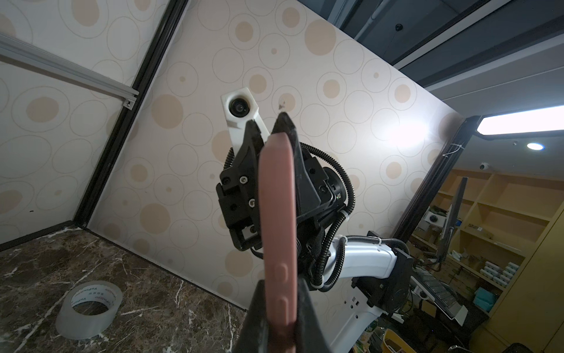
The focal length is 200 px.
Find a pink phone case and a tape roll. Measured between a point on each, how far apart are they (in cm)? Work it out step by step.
Pink phone case: pixel (277, 185), depth ≈ 6.0 cm
Tape roll: pixel (77, 326), depth ≈ 38.5 cm
Difference in the image plane ≈ 47.9 cm
Depth difference = 38.5 - 6.0 = 32.5 cm
Total distance = √(difference in the image plane² + depth difference²) = √(47.9² + 32.5²) = 57.9 cm
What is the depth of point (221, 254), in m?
0.73
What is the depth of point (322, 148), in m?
0.70
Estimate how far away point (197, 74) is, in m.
0.66
